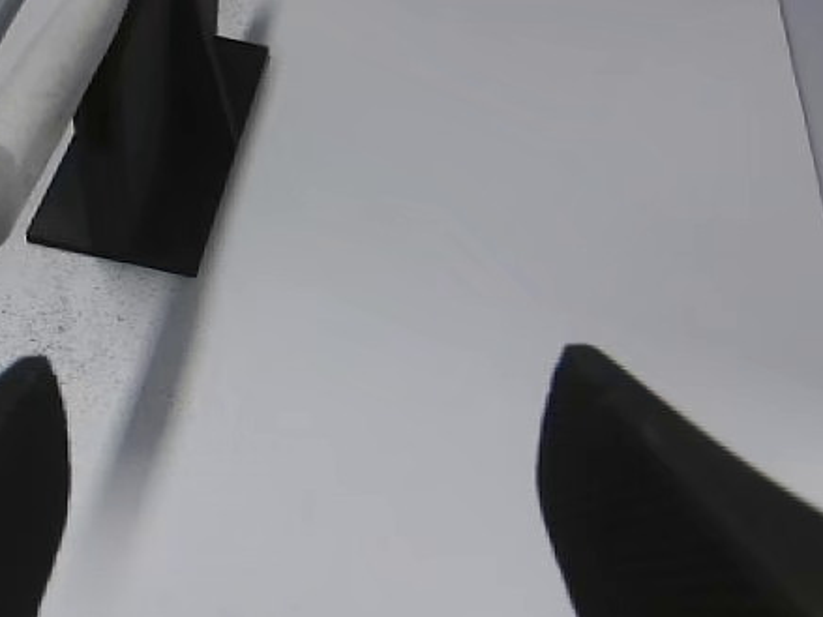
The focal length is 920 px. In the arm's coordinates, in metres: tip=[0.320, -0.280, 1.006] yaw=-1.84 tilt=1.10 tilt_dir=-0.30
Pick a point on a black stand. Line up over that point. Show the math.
Black stand: at (135, 192)
Spot straight below the gripper: below the image
Error right in the image ≈ -0.057 m
Error up in the image ≈ 0.203 m
Image right, in the arm's axes = (cos(yaw), sin(yaw)) = (cos(-1.84), sin(-1.84)) = (-0.266, -0.964)
Image up, in the arm's axes = (-sin(yaw), cos(yaw)) = (0.964, -0.266)
Move = error right × image right + error up × image up = -0.057 × (-0.266, -0.964) + 0.203 × (0.964, -0.266) = (0.211, 0.001) m
New position = tip + move = (0.320, -0.280) + (0.211, 0.001) = (0.531, -0.279) m
Distance to move = √(0.211² + 0.001²) = 0.211 m
Already lined up (within 0.02 m)? 0.211 ≥ 0.02, so no
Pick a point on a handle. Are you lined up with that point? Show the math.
Handle: at (6, 154)
Spot straight below the gripper: below the image
Error right in the image ≈ -0.078 m
Error up in the image ≈ 0.124 m
Image right, in the arm's axes = (cos(yaw), sin(yaw)) = (cos(-1.84), sin(-1.84)) = (-0.266, -0.964)
Image up, in the arm's axes = (-sin(yaw), cos(yaw)) = (0.964, -0.266)
Move = error right × image right + error up × image up = -0.078 × (-0.266, -0.964) + 0.124 × (0.964, -0.266) = (0.140, 0.042) m
New position = tip + move = (0.320, -0.280) + (0.140, 0.042) = (0.460, -0.238) m
Distance to move = √(0.140² + 0.042²) = 0.146 m
Lined up (within 0.02 m)? 0.146 ≥ 0.02, so no
